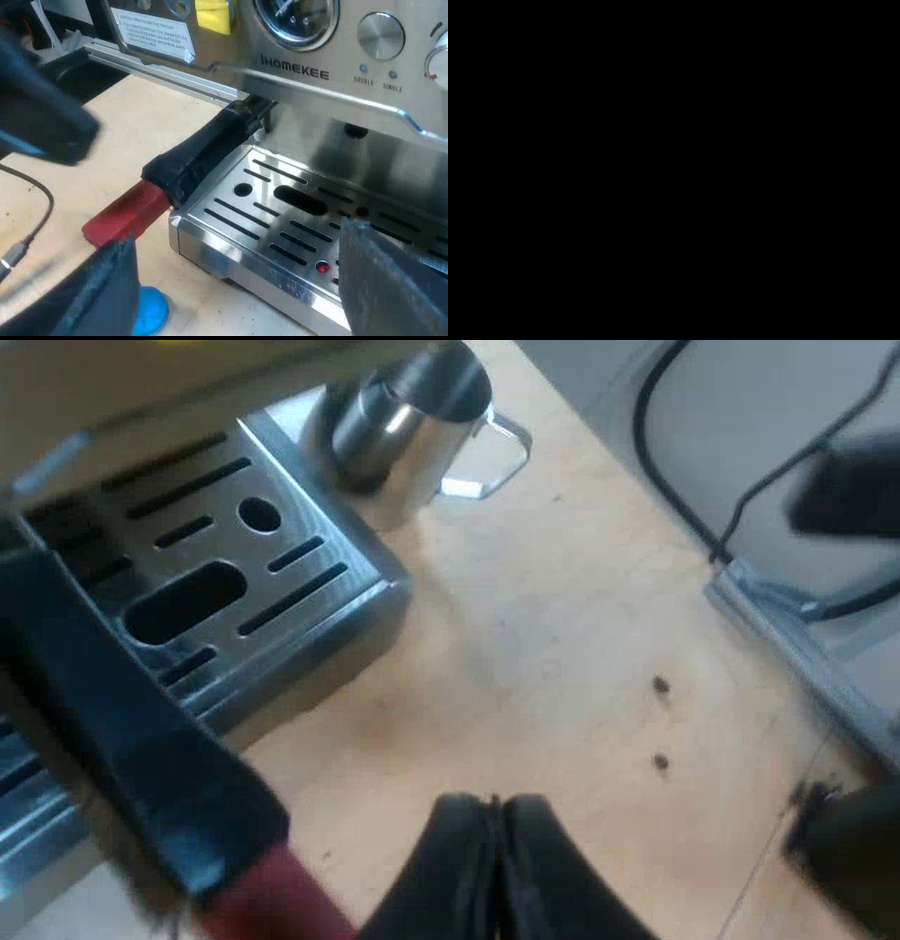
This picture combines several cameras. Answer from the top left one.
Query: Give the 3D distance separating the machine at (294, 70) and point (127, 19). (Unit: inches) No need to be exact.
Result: About 5in.
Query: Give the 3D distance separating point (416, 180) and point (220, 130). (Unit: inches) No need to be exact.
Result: About 7in.
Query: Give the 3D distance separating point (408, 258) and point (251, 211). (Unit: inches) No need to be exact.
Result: About 12in.
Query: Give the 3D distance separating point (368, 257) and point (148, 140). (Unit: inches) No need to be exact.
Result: About 21in.
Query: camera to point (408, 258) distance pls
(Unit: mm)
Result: About 92mm.
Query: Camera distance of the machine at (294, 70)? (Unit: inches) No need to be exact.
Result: About 8in.
